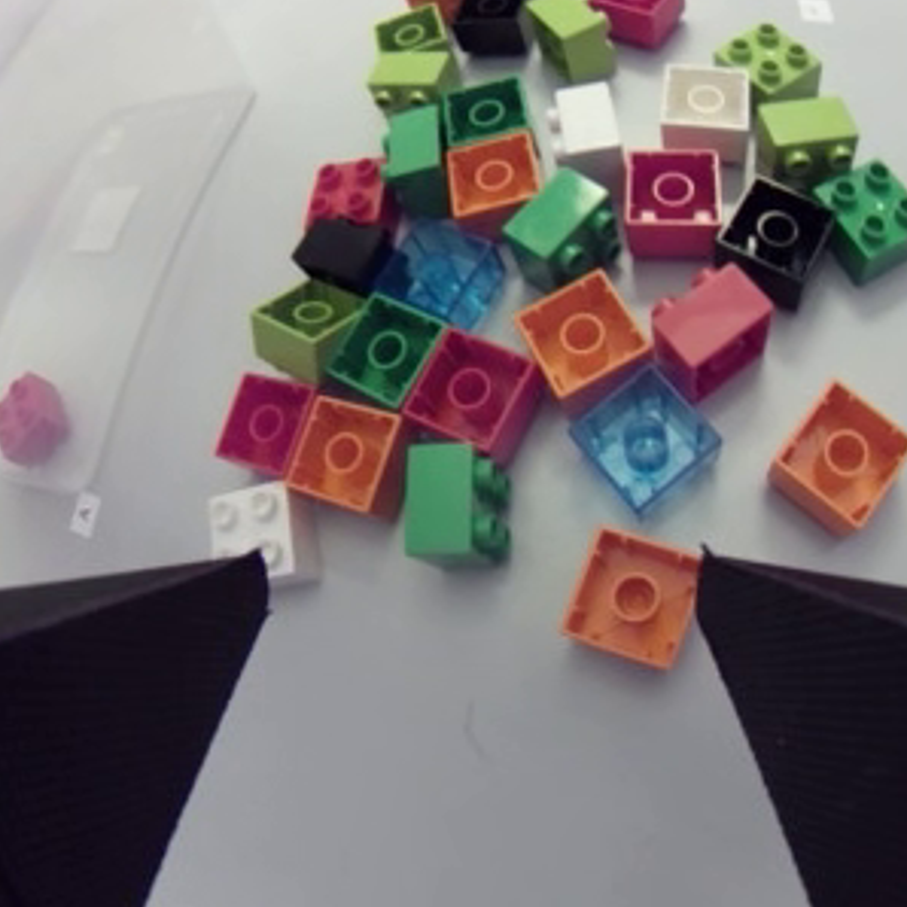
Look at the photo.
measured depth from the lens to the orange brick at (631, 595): 7.2 inches
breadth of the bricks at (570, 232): 1.4 inches
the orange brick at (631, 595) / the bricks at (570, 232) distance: 4.3 inches
